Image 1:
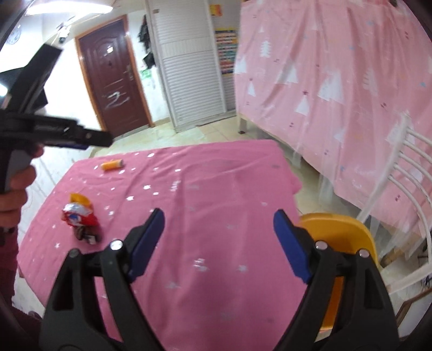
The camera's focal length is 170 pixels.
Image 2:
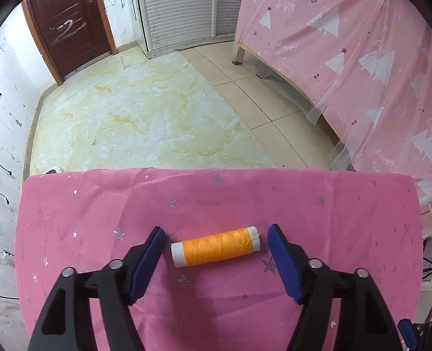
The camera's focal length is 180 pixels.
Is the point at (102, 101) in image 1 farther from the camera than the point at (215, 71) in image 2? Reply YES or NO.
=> YES
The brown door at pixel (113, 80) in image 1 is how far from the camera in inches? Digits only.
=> 76.5
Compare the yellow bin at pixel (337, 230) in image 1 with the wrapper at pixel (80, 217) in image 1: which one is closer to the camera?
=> wrapper
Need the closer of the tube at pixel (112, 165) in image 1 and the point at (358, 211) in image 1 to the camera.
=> tube at pixel (112, 165) in image 1
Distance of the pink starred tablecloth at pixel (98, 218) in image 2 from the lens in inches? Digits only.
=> 4.7
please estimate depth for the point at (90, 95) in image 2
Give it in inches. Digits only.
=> 49.6
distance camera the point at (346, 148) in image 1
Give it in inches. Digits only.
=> 28.4
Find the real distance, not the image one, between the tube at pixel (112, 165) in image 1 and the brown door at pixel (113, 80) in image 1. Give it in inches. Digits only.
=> 101.5
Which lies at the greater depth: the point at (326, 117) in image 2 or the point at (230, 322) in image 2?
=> point at (326, 117) in image 2
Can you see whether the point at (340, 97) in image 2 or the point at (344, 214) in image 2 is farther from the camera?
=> point at (340, 97) in image 2
